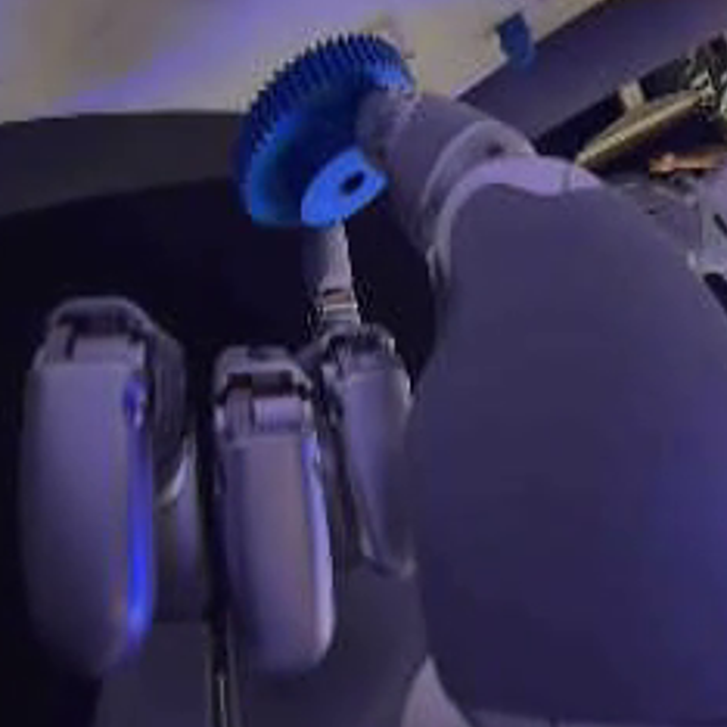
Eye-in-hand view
Euclidean distance the surface at (138, 169) to the surface at (113, 187) (cm): 1.8
the surface at (85, 63) distance from the surface at (69, 169) (cm): 8.1
spatial distance the surface at (153, 17) to the surface at (647, 122) (cm): 172.7
the surface at (647, 122) distance from lens (cm): 123.3
camera depth of the surface at (69, 169) (cm): 17.7
